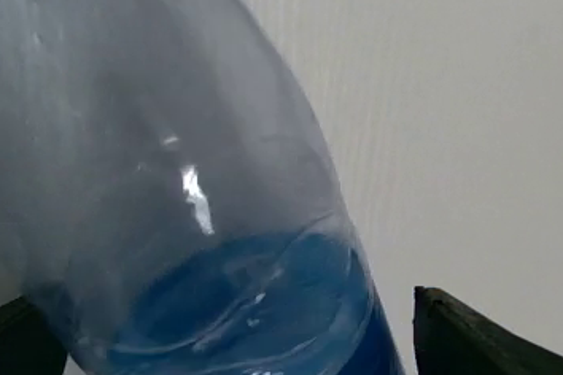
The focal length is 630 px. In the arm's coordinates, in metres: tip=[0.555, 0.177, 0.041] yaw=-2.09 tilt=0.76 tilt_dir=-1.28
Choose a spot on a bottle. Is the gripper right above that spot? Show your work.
Bottle: pixel (142, 150)
Where the gripper would land: (237, 298)
Error right in the picture ≈ -0.019 m
Error up in the picture ≈ 0.037 m
Picture right, in the arm's axes = (cos(yaw), sin(yaw)) = (cos(-2.09), sin(-2.09)) = (-0.496, -0.868)
Picture up, in the arm's axes = (-sin(yaw), cos(yaw)) = (0.868, -0.496)
Move = error right × picture right + error up × picture up = -0.019 × (-0.496, -0.868) + 0.037 × (0.868, -0.496) = (0.042, -0.002) m
New position = tip + move = (0.555, 0.177) + (0.042, -0.002) = (0.597, 0.175) m
Distance to move = √(0.042² + (-0.002)²) = 0.042 m
Lined up (within 0.02 m)? 0.042 ≥ 0.02, so no
